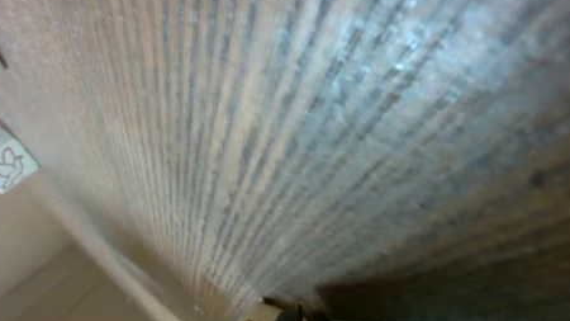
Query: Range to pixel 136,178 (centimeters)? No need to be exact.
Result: 14 cm
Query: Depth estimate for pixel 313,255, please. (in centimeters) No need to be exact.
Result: 8 cm
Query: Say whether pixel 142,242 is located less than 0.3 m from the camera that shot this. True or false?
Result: true
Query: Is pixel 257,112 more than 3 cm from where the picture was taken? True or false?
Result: true
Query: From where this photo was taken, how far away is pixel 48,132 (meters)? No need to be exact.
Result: 0.19 m
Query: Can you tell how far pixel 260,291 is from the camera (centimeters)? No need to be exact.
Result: 12 cm
